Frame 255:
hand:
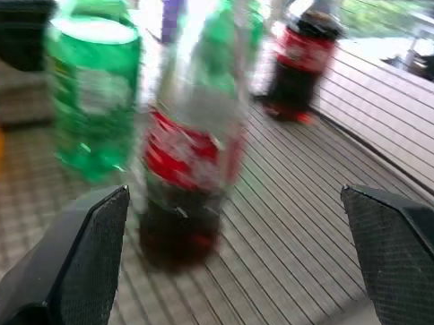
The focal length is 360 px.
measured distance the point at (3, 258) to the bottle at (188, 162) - 131 mm
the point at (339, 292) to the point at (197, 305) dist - 95 mm
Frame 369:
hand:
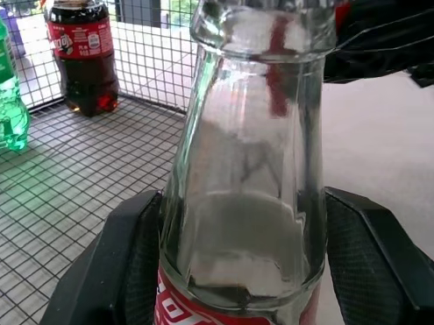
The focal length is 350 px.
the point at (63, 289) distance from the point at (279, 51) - 63 mm
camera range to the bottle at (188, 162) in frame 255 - 172 mm
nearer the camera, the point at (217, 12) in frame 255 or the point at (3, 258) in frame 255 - the point at (217, 12) in frame 255
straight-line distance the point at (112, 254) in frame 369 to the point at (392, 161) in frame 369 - 304 mm
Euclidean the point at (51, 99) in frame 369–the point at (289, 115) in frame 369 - 375 mm
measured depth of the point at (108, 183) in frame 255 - 271 mm
